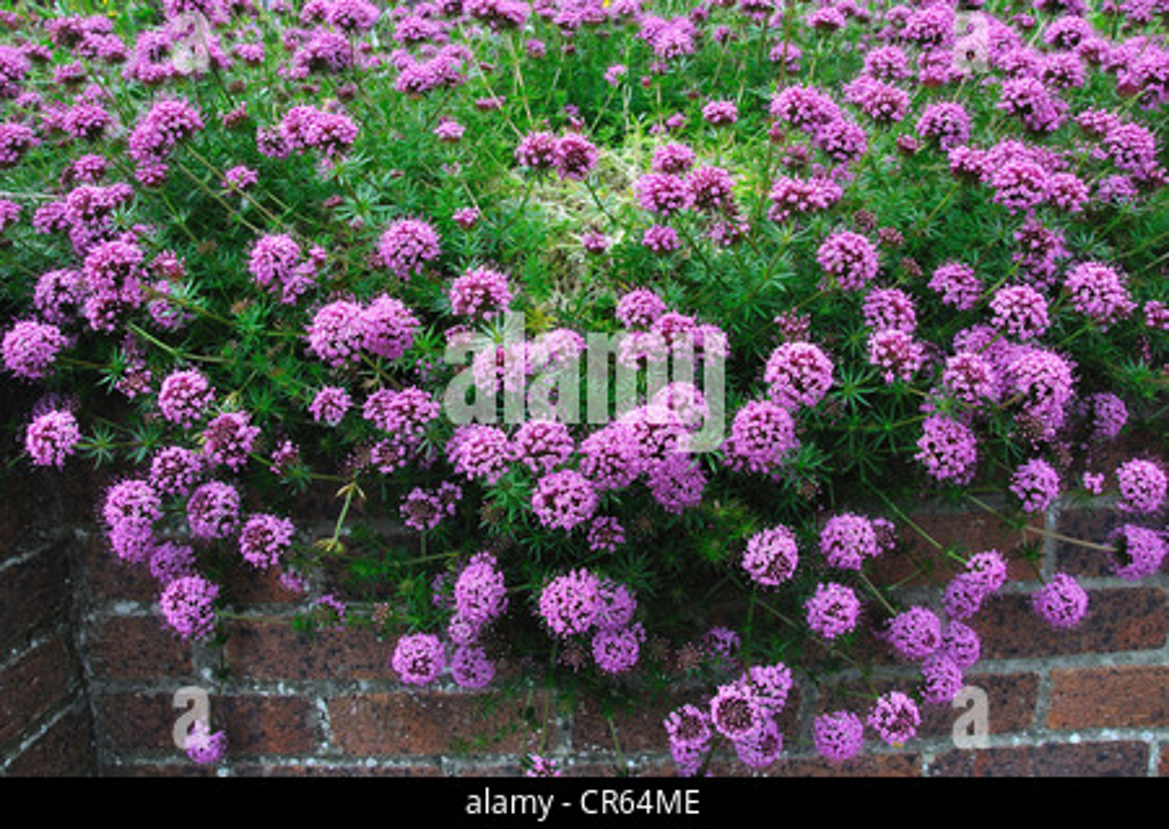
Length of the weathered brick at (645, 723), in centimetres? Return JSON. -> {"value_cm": 21.0}
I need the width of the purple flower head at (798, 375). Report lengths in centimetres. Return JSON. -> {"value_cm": 4.8}
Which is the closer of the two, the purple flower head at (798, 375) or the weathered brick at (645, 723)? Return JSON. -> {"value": "purple flower head"}
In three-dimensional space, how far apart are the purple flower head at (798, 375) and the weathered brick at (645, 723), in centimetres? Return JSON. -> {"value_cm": 39.3}
